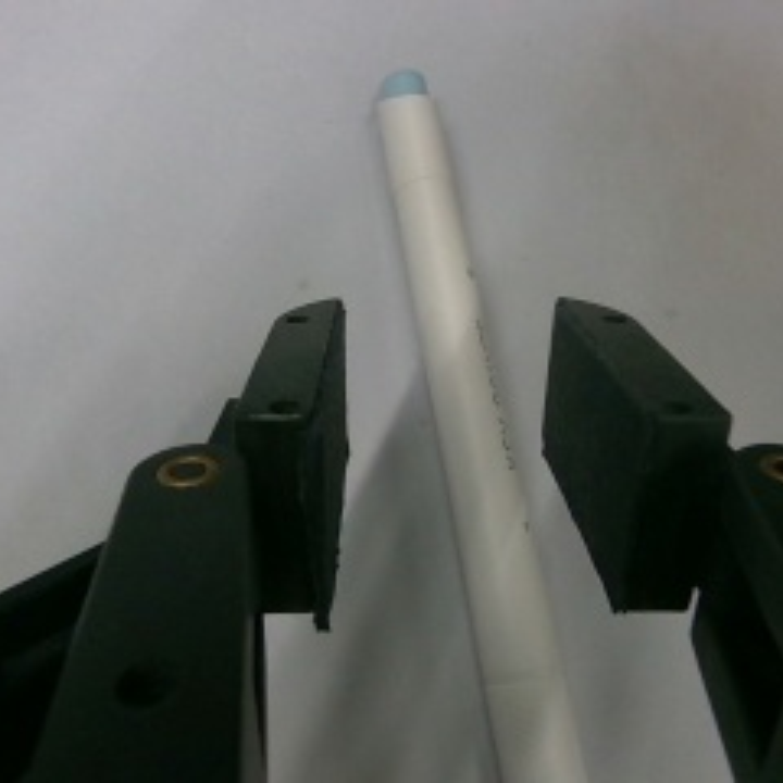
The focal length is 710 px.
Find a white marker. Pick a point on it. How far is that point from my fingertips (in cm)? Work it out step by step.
Where the fingertips would meet: pixel (429, 361), depth ≈ 10.8 cm
White marker: pixel (507, 595), depth ≈ 11.3 cm
Ahead = object depth − fingertip depth = 11.3 − 10.8 = 0.5 cm
Right of the fingertips ≈ 1.3 cm
Down from the fingertips ≈ 3.7 cm
Total distance = √(ahead² + right² + down²) = √(0.5² + 1.3² + 3.7²) = 4.0 cm
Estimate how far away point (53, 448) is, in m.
0.12
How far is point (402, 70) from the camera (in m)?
0.16
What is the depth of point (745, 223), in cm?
16.1
